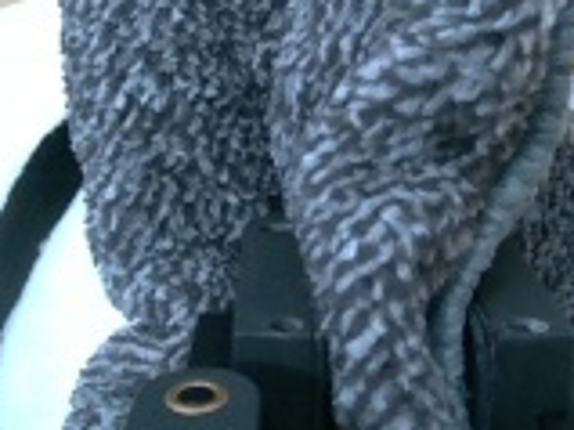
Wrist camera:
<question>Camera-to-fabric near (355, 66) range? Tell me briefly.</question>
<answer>Roughly 81 mm from the viewpoint.</answer>
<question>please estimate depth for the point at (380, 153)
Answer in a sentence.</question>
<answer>That's 79 mm.</answer>
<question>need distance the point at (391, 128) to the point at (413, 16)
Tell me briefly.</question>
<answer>Somewhere around 11 mm.</answer>
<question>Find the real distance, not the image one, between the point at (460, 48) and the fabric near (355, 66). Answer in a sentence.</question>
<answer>I get 11 mm.</answer>
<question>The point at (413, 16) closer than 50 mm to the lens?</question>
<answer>Nope</answer>
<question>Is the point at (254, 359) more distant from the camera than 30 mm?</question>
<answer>Yep</answer>
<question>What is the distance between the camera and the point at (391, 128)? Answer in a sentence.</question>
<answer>I'd say 78 mm.</answer>
